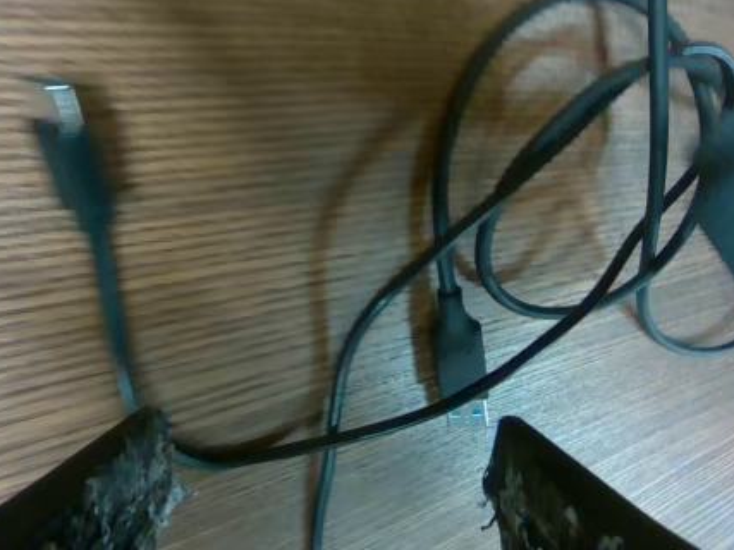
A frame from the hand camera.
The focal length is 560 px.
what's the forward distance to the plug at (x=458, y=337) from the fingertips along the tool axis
6.0cm
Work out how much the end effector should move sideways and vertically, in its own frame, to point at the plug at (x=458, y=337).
Right by 3.5cm, then down by 2.2cm
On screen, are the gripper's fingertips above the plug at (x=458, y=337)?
No
